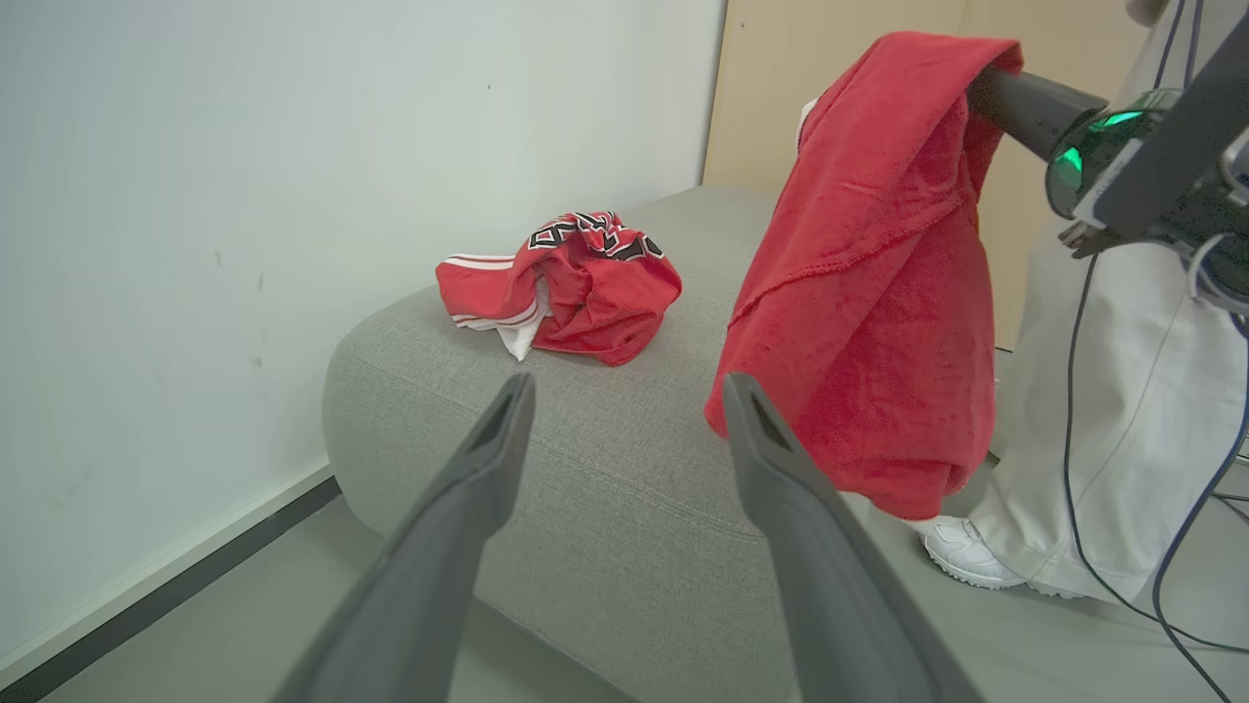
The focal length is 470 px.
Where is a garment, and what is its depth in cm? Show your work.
Location: (861, 323)
Opposite edges: (769, 226), (989, 288)
Apparent size = sqrt((989 - 769)^2 + (288 - 226)^2) = 229 px
Physical size ≈ 11.9 cm
Distance = focal length * physical size / apparent size = 470 * 11.9 / 229 = 24.4 cm
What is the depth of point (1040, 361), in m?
0.644
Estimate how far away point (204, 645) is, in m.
0.509
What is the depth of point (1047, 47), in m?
0.934
